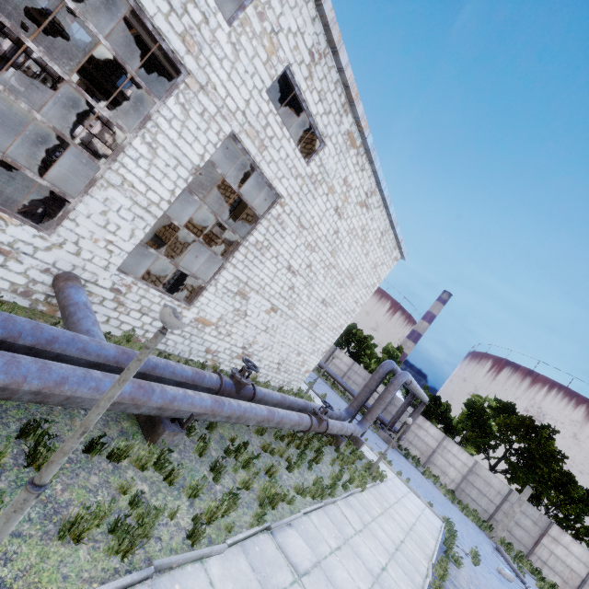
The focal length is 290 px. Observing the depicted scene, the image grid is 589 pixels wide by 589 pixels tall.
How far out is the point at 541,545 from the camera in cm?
2270

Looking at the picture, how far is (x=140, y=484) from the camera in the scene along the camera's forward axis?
5.14m

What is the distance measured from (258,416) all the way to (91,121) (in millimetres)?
49469

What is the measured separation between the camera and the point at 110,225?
7.55 metres

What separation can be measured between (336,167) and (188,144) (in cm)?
596

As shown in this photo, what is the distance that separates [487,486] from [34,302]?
33586 mm

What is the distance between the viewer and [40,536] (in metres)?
3.57

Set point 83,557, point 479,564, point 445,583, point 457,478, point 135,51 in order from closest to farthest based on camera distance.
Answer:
1. point 83,557
2. point 445,583
3. point 479,564
4. point 135,51
5. point 457,478

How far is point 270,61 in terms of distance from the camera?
8.12 meters

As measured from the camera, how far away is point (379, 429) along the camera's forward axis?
26.2 meters

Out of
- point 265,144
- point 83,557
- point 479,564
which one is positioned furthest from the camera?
point 479,564

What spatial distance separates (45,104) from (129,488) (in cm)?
2405

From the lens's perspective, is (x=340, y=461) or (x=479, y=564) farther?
(x=479, y=564)

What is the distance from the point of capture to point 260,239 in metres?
10.9

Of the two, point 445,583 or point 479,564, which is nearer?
point 445,583

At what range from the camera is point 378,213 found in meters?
15.0

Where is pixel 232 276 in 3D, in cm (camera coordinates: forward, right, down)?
(1090, -230, -66)

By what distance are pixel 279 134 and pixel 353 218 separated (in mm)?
5791

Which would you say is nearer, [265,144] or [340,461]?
[265,144]

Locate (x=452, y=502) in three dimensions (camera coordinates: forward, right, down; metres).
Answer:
(22.62, 12.13, 16.01)

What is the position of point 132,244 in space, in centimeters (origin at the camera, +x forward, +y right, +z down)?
(812, -446, -138)

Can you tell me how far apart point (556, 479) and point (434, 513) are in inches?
642

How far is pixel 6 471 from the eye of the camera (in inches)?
154
